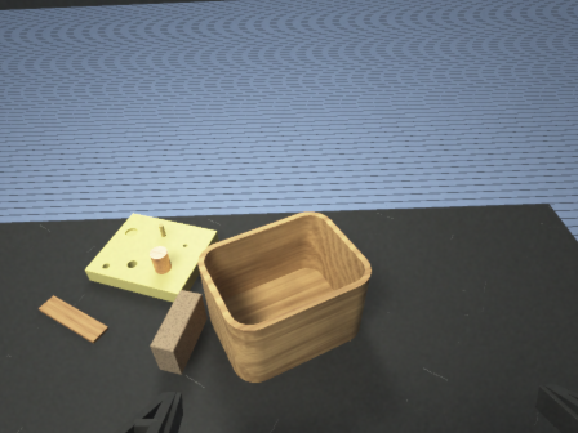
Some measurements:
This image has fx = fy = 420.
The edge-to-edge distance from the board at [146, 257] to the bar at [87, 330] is 4 centimeters.
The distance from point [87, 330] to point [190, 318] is 11 centimeters.
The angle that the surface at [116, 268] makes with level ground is 1°.
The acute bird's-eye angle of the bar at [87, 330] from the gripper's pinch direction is 32°.
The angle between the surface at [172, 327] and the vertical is 90°.
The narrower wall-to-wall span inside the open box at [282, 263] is 9 centimeters.
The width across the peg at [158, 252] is 2 centimeters.
